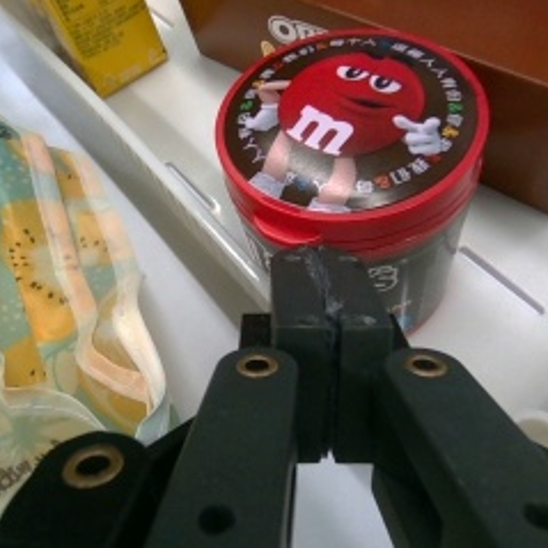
- How broad is the red-lidded candy tub @ (354, 115)?
- 61 mm.
- how far away is the red-lidded candy tub @ (354, 115) from the camera in this shot
- 114 mm.
